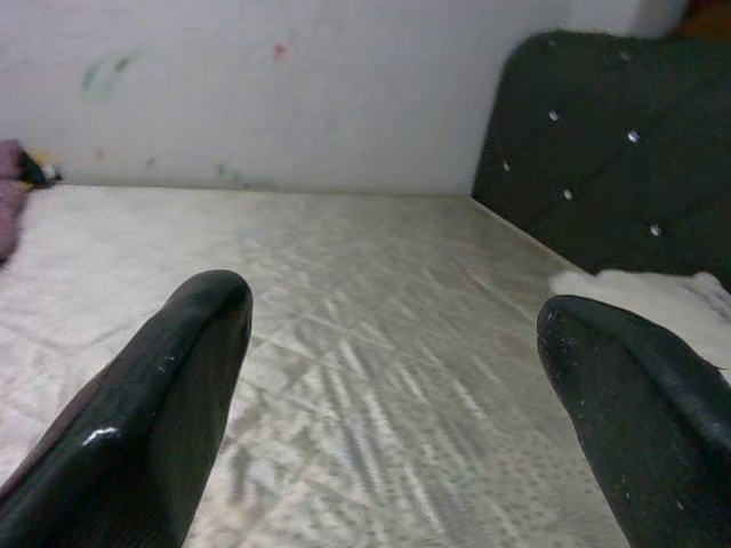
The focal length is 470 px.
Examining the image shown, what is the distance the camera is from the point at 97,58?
1037 mm

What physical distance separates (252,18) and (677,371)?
1272 mm

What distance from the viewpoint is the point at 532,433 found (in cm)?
63.3

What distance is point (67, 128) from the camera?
1.08 metres

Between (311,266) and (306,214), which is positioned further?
(306,214)

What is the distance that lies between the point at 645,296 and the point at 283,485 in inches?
25.63

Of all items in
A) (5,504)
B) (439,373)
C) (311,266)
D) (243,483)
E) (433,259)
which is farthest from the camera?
(433,259)

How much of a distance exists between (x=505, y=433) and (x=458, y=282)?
0.43 m

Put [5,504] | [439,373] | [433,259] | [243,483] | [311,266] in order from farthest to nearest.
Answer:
[433,259] > [311,266] > [439,373] > [243,483] > [5,504]

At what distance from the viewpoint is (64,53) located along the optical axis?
3.312ft

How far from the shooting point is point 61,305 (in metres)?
0.70

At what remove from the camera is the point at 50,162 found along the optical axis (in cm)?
109.3

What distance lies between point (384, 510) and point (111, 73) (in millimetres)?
1106

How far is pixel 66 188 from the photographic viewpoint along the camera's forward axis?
107.8 cm

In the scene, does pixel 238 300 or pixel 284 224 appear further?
pixel 284 224

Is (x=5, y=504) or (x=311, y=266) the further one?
(x=311, y=266)

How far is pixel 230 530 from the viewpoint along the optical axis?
1.466 feet

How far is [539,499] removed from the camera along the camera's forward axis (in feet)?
1.76

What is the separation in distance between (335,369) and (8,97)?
975 mm

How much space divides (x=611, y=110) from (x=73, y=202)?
124.8cm

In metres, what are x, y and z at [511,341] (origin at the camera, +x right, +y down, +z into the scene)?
(0.256, 0.120, 0.829)

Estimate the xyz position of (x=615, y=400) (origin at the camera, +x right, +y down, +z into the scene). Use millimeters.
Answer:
(41, 21, 76)

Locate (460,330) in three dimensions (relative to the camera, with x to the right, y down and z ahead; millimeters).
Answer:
(166, 100, 834)
